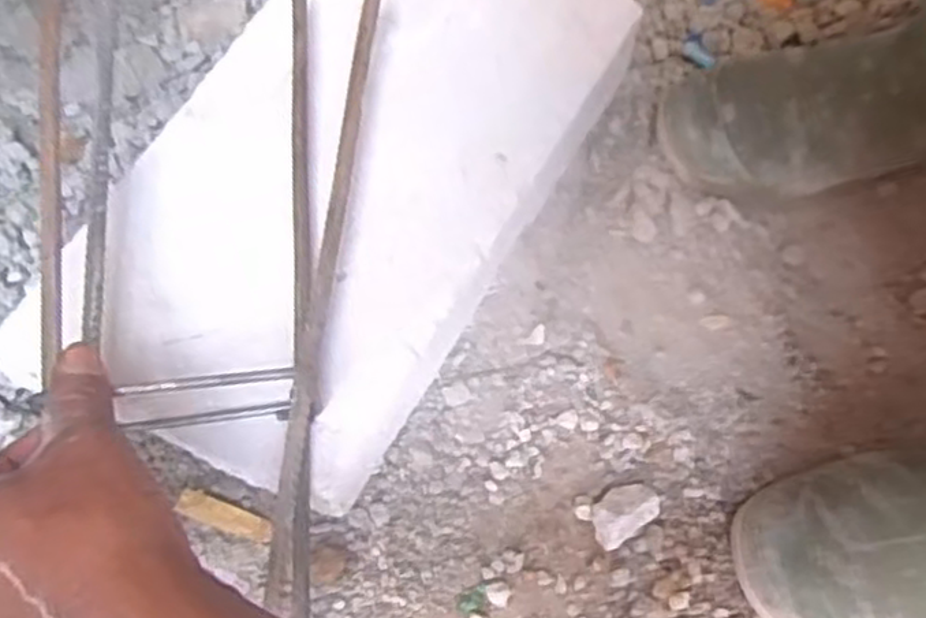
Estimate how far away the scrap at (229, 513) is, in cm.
52.5
